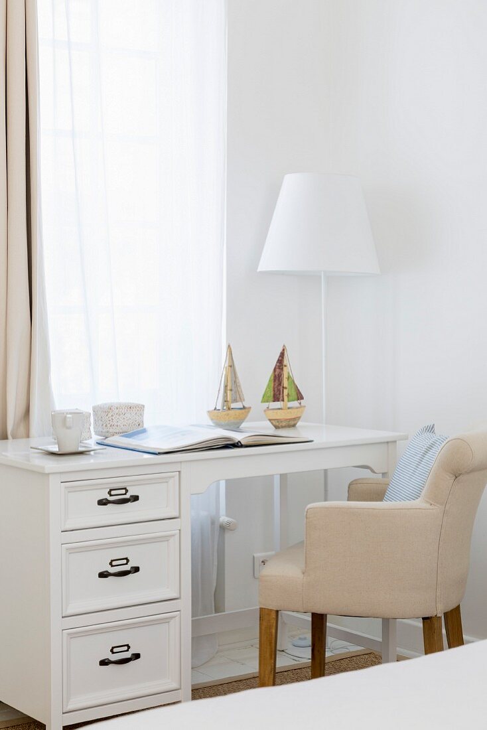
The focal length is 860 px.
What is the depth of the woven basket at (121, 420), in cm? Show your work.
Edge pixels: (92, 420), (144, 420)
Physical size: about 14.0 cm
Size in the image = 144 - 92 = 52 px
Distance from the camera = focal length * physical size / size in the image = 860 * 14.0 / 52 = 231.5 cm
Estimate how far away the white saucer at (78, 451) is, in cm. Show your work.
Edge pixels: (35, 450), (104, 448)
Physical size: about 16.5 cm
Size in the image = sqrt((104 - 35)^2 + (450 - 448)^2) = 69 px
Distance from the camera = focal length * physical size / size in the image = 860 * 16.5 / 69 = 205.7 cm
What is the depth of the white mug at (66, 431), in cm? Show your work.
Edge pixels: (68, 410), (68, 453)
Physical size: about 10.2 cm
Size in the image = 453 - 410 = 43 px
Distance from the camera = focal length * physical size / size in the image = 860 * 10.2 / 43 = 204.0 cm
